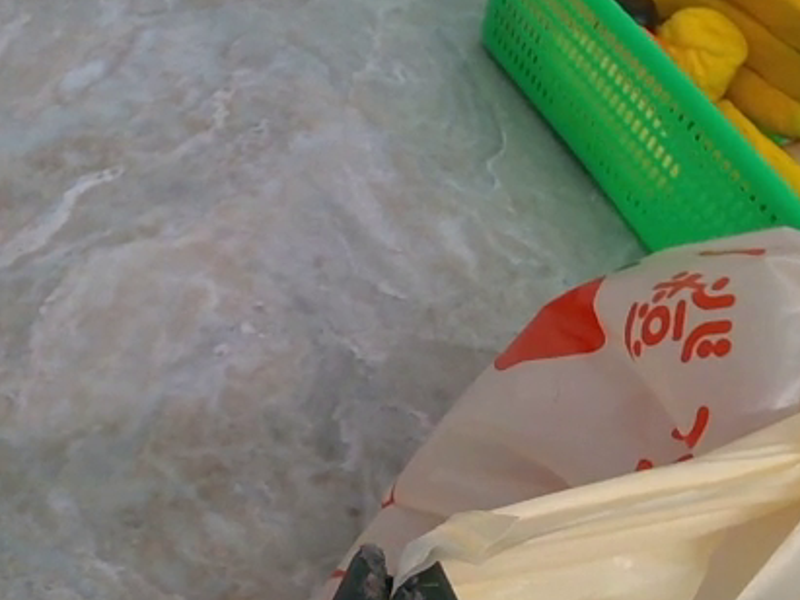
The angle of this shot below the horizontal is 43°.
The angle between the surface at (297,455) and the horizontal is 0°.
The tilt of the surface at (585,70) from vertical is 14°.
